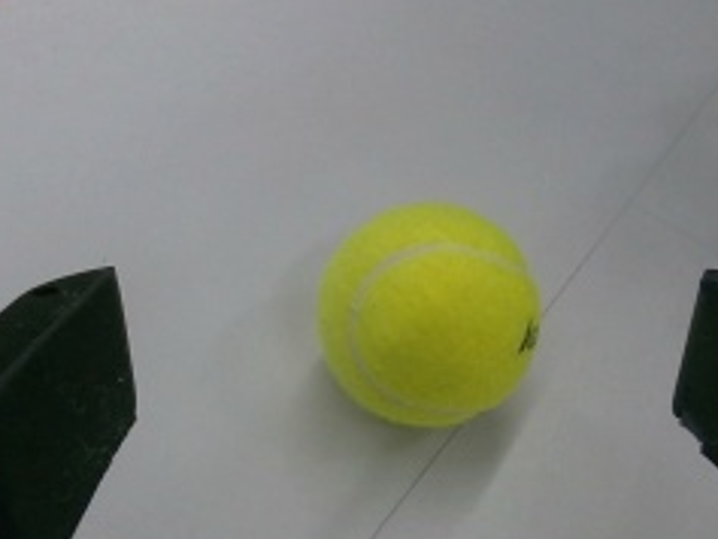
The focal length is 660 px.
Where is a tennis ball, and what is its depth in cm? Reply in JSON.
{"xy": [428, 292], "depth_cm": 16.9}
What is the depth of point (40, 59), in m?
0.294
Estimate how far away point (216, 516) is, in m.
0.189
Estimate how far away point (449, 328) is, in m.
0.169
